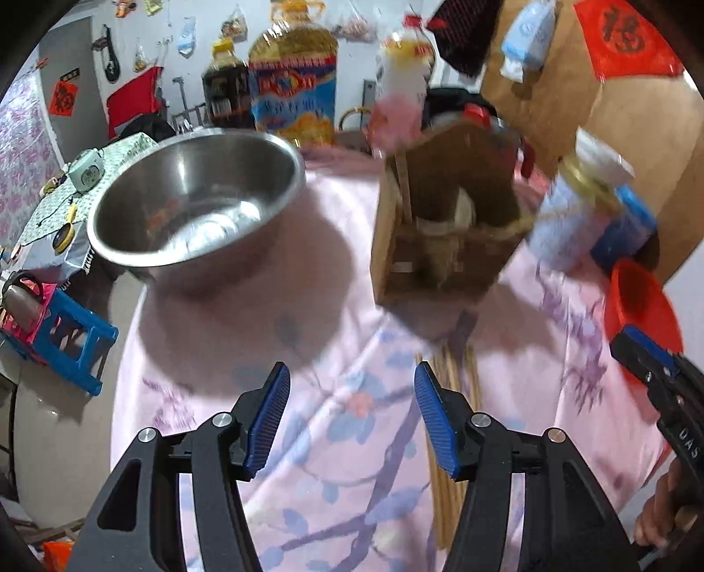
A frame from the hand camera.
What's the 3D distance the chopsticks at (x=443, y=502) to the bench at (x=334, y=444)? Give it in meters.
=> 0.121 meters
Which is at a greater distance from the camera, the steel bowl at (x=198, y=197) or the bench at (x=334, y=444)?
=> the steel bowl
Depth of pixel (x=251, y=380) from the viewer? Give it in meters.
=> 0.246 meters
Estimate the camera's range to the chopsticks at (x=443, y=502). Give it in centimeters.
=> 19.1 centimeters
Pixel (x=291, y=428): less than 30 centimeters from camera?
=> yes
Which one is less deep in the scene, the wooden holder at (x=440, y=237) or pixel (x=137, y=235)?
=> the wooden holder at (x=440, y=237)
